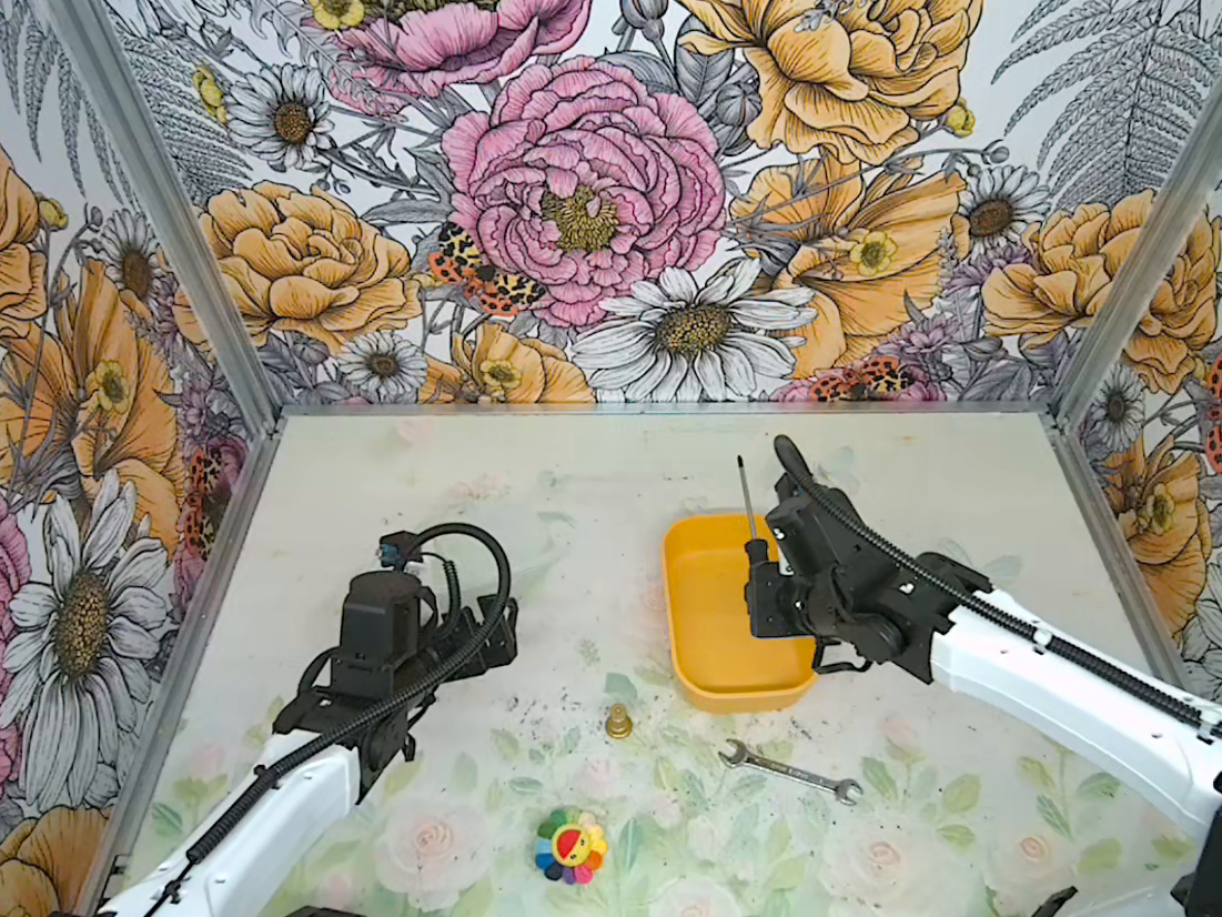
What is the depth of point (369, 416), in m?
1.248
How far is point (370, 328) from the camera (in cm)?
117.2
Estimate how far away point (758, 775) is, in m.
0.895
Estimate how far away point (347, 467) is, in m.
1.167
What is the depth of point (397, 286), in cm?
111.9
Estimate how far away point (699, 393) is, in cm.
127.1
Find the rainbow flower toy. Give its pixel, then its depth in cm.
(573, 843), 83.4 cm
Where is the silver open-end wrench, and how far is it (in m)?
(740, 755), 0.903 m
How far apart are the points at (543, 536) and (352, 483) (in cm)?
28.4
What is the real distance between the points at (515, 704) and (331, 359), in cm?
58.7
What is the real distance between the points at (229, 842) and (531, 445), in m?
0.765
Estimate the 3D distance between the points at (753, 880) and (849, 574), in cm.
37.9
